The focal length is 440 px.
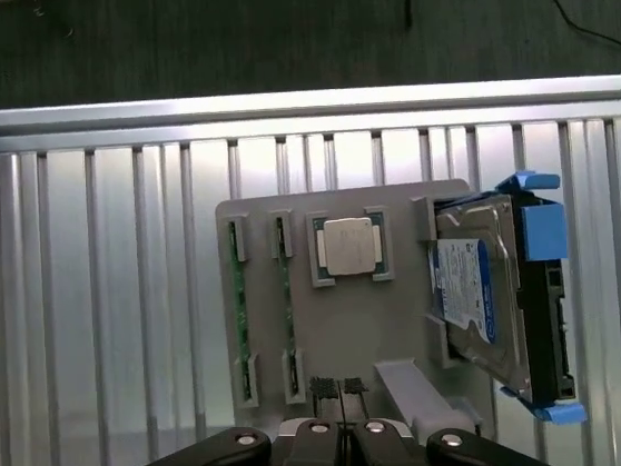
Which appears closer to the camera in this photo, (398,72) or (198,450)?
(198,450)

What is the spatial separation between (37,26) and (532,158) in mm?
1373

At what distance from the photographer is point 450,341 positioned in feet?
1.033

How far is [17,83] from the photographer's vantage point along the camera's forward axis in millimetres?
1201

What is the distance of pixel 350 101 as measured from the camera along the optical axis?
365 millimetres

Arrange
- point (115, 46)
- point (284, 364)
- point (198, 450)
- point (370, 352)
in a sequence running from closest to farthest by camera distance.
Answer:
point (198, 450) → point (284, 364) → point (370, 352) → point (115, 46)

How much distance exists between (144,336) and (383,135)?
0.848ft

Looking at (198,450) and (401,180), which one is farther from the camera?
(401,180)

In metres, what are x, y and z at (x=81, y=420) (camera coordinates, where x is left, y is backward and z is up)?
(0.186, -0.358, -0.153)

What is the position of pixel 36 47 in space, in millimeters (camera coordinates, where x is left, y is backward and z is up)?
(763, -1209, 517)

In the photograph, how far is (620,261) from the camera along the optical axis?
36.7 centimetres

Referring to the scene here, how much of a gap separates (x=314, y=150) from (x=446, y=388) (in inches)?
8.78

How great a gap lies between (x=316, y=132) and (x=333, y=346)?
0.577 ft

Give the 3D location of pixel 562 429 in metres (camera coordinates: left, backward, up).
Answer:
(-0.211, -0.362, -0.165)

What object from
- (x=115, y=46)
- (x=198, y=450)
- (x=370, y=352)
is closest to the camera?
(x=198, y=450)

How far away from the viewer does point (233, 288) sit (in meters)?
0.355

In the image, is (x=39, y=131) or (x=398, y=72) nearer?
(x=39, y=131)

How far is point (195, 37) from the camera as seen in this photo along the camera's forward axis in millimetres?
1218

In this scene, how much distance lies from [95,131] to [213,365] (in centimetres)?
21.6

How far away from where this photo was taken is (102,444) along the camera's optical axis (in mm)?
358

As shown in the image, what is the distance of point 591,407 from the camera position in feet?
1.189

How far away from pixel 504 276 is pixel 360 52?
1.141 meters

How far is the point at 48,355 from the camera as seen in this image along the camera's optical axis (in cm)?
36.0
